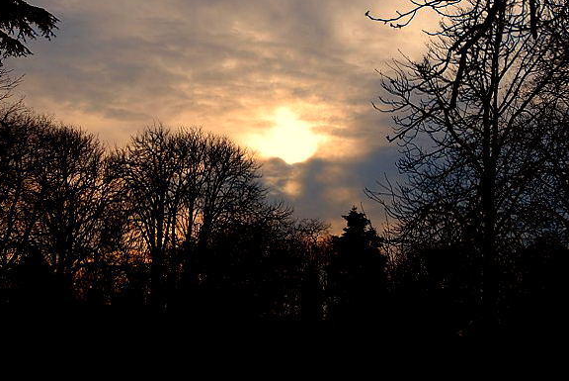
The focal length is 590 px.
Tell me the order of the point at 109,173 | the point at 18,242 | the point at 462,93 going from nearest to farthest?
1. the point at 462,93
2. the point at 18,242
3. the point at 109,173

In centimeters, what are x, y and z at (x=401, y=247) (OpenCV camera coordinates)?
(306, 148, 1554)

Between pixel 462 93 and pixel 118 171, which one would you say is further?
pixel 118 171

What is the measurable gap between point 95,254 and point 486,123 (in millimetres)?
22789

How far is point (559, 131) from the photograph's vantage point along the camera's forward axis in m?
6.04

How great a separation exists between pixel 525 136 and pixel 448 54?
4.73 ft

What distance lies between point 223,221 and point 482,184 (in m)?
26.8

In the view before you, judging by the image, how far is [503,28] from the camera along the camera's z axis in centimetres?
565

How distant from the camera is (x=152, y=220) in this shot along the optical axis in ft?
108

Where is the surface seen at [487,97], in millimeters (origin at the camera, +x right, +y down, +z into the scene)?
(2273, -1041, 6513)

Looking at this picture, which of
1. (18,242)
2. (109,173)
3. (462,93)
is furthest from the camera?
(109,173)

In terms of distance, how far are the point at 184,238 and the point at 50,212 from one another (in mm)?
7995

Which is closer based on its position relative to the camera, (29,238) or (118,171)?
(29,238)

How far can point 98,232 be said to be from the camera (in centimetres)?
2932

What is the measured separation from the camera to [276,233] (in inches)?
1398

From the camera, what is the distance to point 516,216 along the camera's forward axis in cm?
1173

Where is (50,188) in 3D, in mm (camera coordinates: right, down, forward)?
(-11168, -127, 28549)

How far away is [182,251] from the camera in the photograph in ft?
107

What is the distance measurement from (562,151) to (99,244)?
1009 inches

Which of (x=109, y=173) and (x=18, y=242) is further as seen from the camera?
(x=109, y=173)

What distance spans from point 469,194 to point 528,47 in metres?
5.41

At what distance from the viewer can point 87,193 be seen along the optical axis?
98.1ft

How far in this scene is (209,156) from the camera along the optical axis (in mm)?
34885
